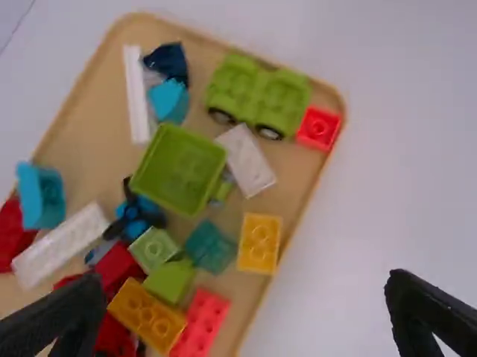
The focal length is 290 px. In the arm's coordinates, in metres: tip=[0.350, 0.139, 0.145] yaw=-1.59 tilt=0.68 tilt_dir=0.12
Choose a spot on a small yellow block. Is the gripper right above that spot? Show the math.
Small yellow block: at (260, 242)
Where the gripper would land: (266, 261)
Offset right in the image ≈ -0.005 m
Offset up in the image ≈ 0.015 m
Image right, in the arm's axes = (cos(yaw), sin(yaw)) = (cos(-1.59), sin(-1.59)) = (-0.019, -1.000)
Image up, in the arm's axes = (-sin(yaw), cos(yaw)) = (1.000, -0.019)
Move = offset right * image right + offset up * image up = -0.005 * (-0.019, -1.000) + 0.015 * (1.000, -0.019) = (0.015, 0.005) m
Target = tip + move = (0.350, 0.139) + (0.015, 0.005) = (0.365, 0.144) m
Distance to move = sqrt(0.015^2 + 0.005^2) = 0.016 m
Lined up (within 0.02 m)? 0.016 < 0.02, so yes
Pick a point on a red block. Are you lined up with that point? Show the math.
Red block: at (320, 129)
Where the gripper would land: (266, 261)
Offset right in the image ≈ 0.050 m
Offset up in the image ≈ 0.115 m
Image right, in the arm's axes = (cos(yaw), sin(yaw)) = (cos(-1.59), sin(-1.59)) = (-0.019, -1.000)
Image up, in the arm's axes = (-sin(yaw), cos(yaw)) = (1.000, -0.019)
Move = offset right * image right + offset up * image up = 0.050 * (-0.019, -1.000) + 0.115 * (1.000, -0.019) = (0.114, -0.052) m
Target = tip + move = (0.350, 0.139) + (0.114, -0.052) = (0.464, 0.087) m
Distance to move = sqrt(0.114^2 + (-0.052)^2) = 0.125 m
Lined up (within 0.02 m)? 0.125 >= 0.02, so no
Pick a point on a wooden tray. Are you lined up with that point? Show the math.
Wooden tray: at (90, 145)
Where the gripper would land: (266, 261)
Offset right in the image ≈ -0.181 m
Offset up in the image ≈ 0.115 m
Image right, in the arm's axes = (cos(yaw), sin(yaw)) = (cos(-1.59), sin(-1.59)) = (-0.019, -1.000)
Image up, in the arm's axes = (-sin(yaw), cos(yaw)) = (1.000, -0.019)
Move = offset right * image right + offset up * image up = -0.181 * (-0.019, -1.000) + 0.115 * (1.000, -0.019) = (0.118, 0.179) m
Target = tip + move = (0.350, 0.139) + (0.118, 0.179) = (0.468, 0.318) m
Distance to move = sqrt(0.118^2 + 0.179^2) = 0.214 m
Lined up (within 0.02 m)? 0.214 >= 0.02, so no
